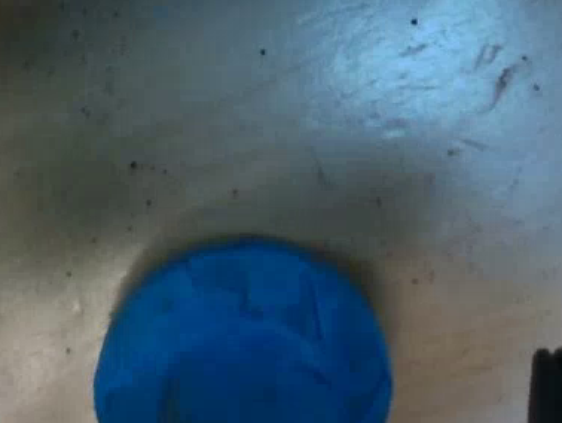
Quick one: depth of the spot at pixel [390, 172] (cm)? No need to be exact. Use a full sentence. The depth at the spot at pixel [390, 172] is 16 centimeters.
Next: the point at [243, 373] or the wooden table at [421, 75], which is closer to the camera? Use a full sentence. In this photo, of the point at [243, 373] and the wooden table at [421, 75], the one closer to the camera is the point at [243, 373].
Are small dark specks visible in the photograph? Yes, several are visible.
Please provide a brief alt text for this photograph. Round blue object on a flat surface
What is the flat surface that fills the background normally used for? It is normally used for supporting objects placed upon it.
